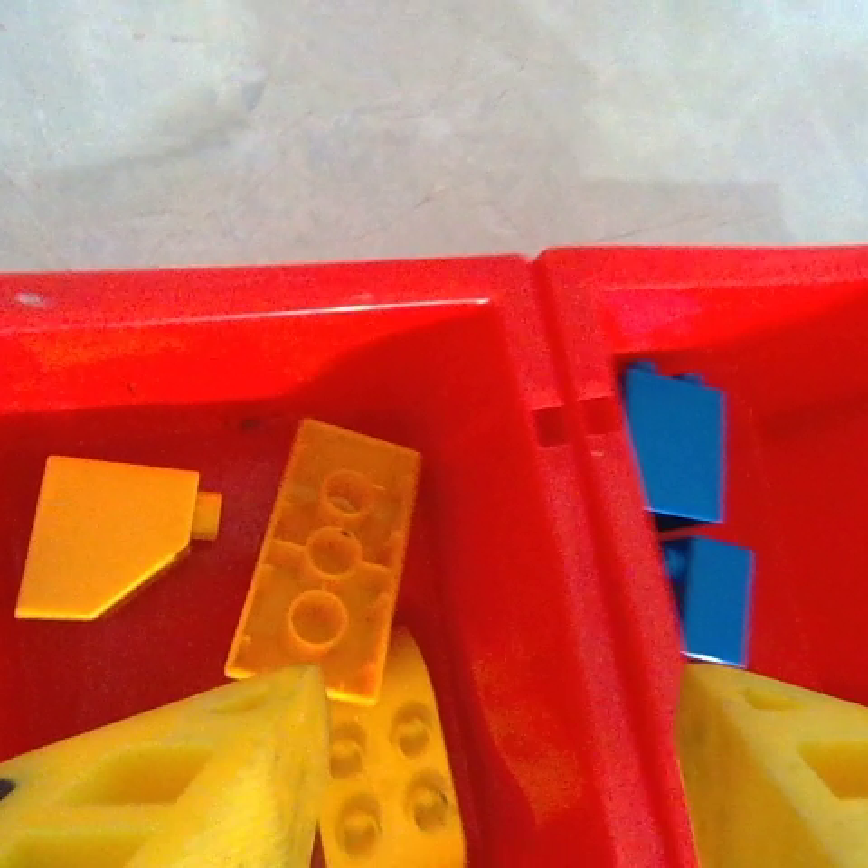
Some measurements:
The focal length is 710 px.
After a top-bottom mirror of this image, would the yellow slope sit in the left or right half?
left
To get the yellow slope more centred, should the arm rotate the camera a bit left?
yes
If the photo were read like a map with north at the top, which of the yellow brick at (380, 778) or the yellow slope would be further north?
the yellow slope
